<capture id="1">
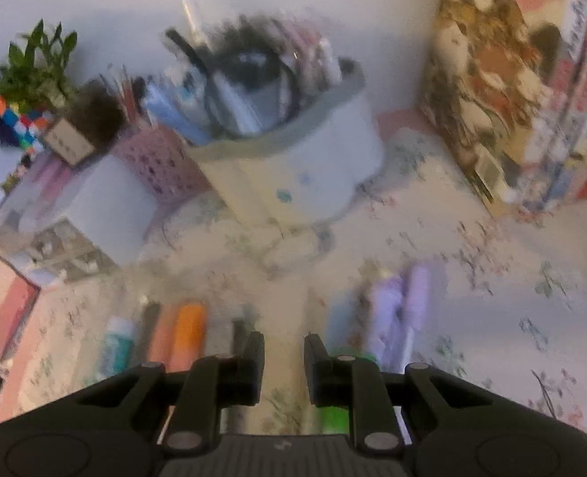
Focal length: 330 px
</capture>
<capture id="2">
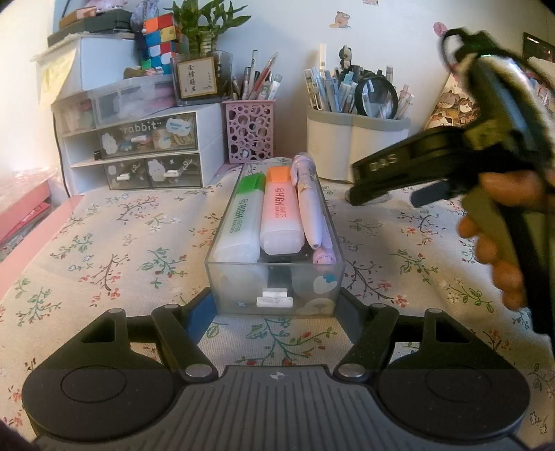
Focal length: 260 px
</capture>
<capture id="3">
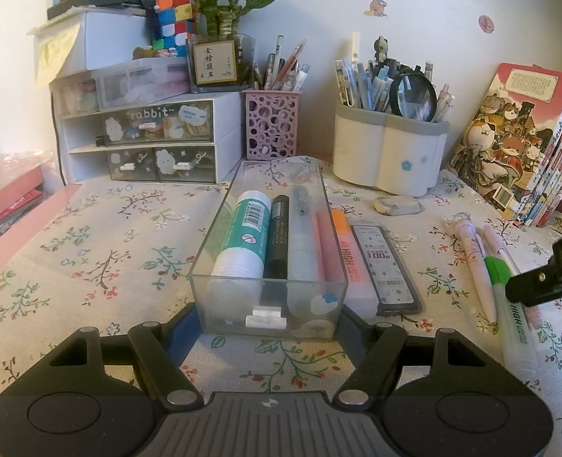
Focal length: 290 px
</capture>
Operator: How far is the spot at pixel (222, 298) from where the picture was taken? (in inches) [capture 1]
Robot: Roughly 10.0 inches
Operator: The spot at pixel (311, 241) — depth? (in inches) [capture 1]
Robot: Roughly 9.8 inches
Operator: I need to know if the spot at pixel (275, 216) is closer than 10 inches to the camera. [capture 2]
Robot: Yes
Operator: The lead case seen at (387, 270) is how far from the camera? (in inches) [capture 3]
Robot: Roughly 7.8 inches
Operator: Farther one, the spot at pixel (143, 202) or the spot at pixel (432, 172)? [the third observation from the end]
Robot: The spot at pixel (143, 202)
